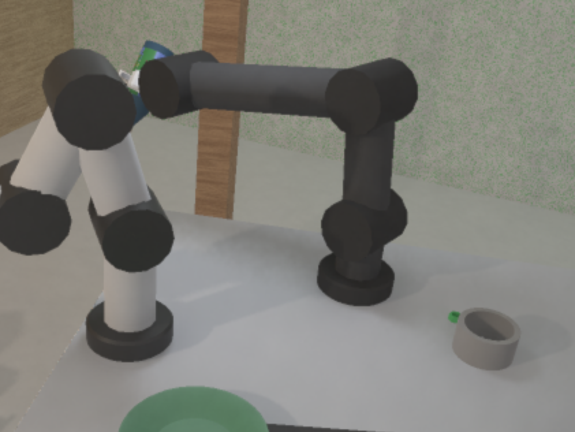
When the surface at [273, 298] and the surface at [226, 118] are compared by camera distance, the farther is the surface at [226, 118].
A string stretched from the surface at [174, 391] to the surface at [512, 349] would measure 50 cm.
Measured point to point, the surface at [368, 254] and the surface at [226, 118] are 117 cm apart.
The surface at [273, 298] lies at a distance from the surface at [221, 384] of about 23 cm.
